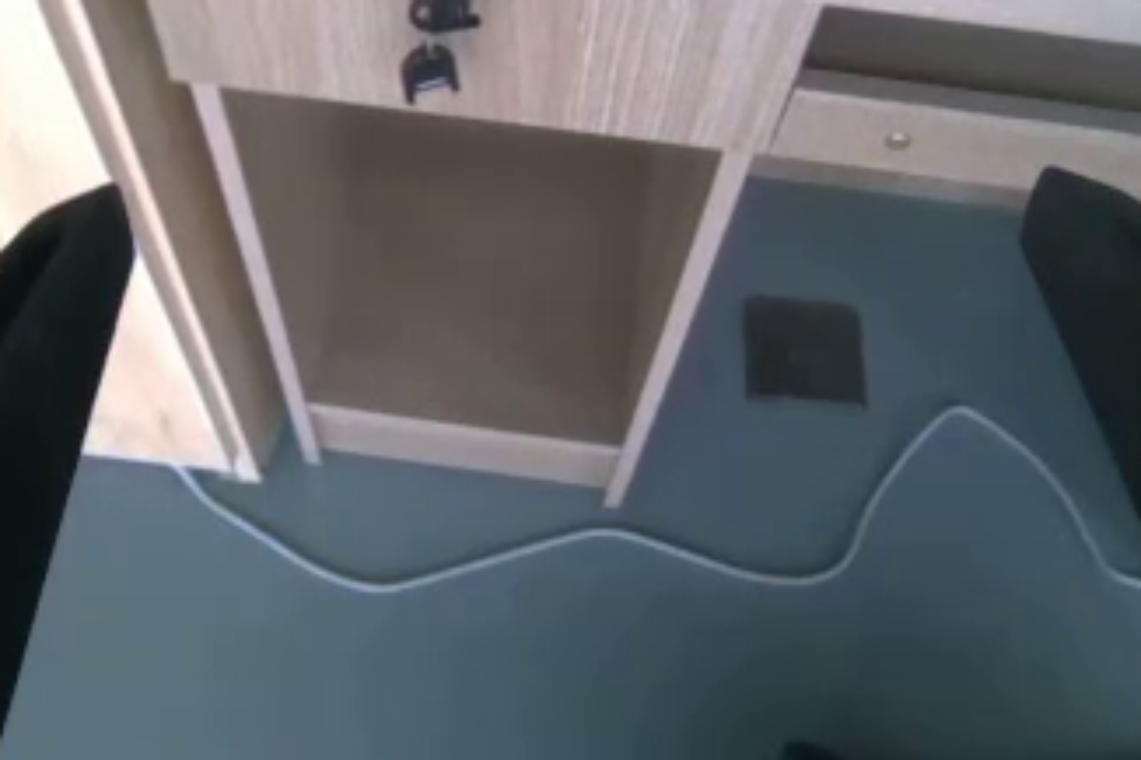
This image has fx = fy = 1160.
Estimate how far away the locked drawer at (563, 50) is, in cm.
49.9
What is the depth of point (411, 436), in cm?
98.0
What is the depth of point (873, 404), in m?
1.078
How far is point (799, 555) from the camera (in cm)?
100.5
